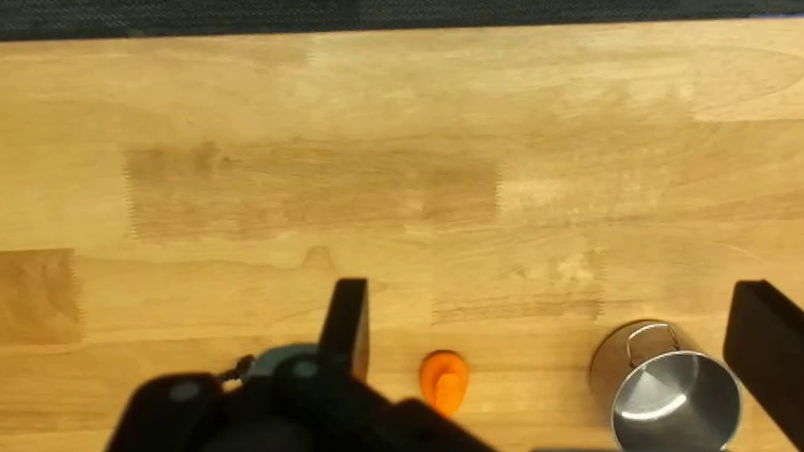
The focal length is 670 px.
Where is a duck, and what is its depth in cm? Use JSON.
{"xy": [443, 381], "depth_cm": 51.5}
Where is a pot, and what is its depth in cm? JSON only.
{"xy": [679, 402], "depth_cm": 54.5}
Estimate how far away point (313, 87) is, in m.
0.482
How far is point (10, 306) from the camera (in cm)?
51.9
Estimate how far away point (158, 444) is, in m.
0.095
